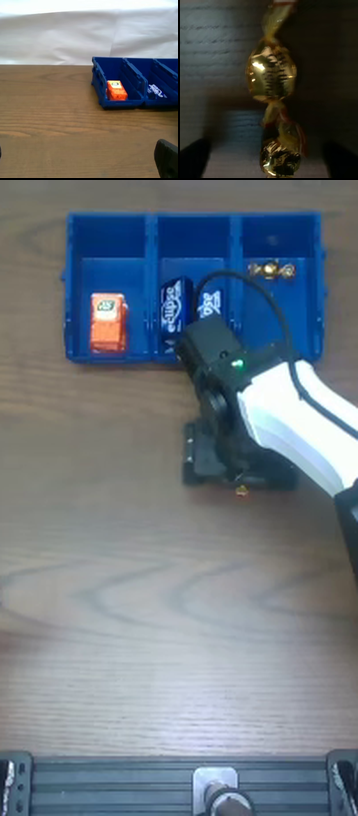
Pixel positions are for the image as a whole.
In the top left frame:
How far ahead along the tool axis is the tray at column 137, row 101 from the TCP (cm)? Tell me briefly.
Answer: Approx. 27.0 cm.
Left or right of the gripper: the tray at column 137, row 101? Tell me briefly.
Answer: Hmm, right.
